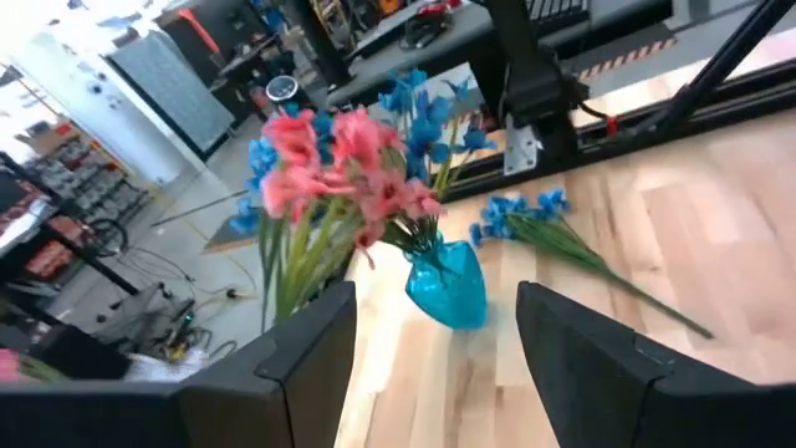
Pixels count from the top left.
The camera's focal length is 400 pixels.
Does the extended centerline of the gripper come within 2 inches of the pink flower at (289, 131)?
No.

how far the teal vase from gripper fingers
Reply in plain English.
Distance is 13.0 inches.

what's the forward distance to the pink flower at (289, 131) from the fingertips along the tool axis
Reply in plain English.
6.2 inches ahead.

